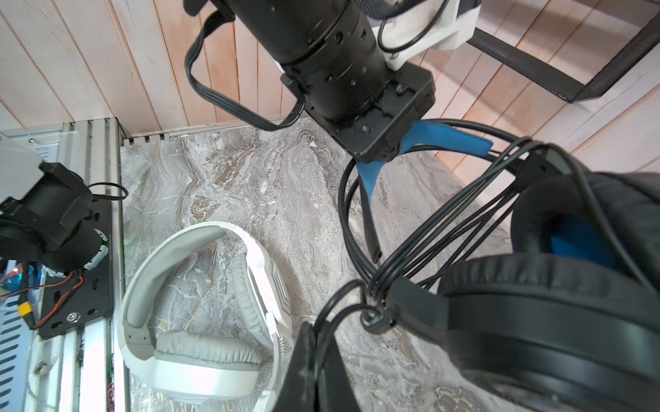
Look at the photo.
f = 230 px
Input: Along the viewing direction, how far away is the white-grey headphones at (208, 349)?
Output: 21.9 cm
Input: whether the spot at pixel (138, 257) is farther from the viewer than the spot at pixel (117, 80)
Output: nope
Input: Give the depth of the spot at pixel (193, 113) relative to the camera.
Output: 59.0 cm
